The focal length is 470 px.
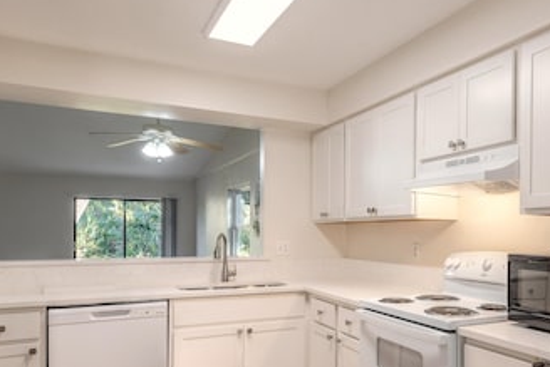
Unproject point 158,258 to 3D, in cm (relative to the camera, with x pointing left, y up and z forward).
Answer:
(84, -58, 376)

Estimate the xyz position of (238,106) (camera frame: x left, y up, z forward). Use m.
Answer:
(0.23, 0.55, 3.68)

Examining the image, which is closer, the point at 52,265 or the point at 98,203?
the point at 52,265

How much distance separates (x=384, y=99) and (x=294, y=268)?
1.67 meters

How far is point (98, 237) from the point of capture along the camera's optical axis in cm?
629

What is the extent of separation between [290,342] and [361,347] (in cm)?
100

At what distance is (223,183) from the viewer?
6123mm

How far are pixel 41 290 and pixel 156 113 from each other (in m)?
1.43

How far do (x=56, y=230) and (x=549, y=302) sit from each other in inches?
240

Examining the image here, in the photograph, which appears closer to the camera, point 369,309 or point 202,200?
point 369,309

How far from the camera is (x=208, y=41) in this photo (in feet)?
10.1

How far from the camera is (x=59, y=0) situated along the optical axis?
2727mm

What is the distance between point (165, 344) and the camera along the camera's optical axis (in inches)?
123

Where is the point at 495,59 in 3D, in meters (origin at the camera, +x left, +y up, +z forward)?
(-1.07, 0.60, 2.19)

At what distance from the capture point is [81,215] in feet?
21.0

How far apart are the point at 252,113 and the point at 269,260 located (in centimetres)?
120

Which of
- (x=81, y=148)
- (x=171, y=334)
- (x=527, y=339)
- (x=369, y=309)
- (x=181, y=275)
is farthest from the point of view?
(x=81, y=148)

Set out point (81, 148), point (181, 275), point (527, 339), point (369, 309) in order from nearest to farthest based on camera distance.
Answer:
1. point (527, 339)
2. point (369, 309)
3. point (181, 275)
4. point (81, 148)

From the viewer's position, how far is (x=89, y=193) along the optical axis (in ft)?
21.6

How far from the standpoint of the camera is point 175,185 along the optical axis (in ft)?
23.3

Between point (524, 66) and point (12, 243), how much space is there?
6.53m

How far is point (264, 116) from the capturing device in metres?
3.75
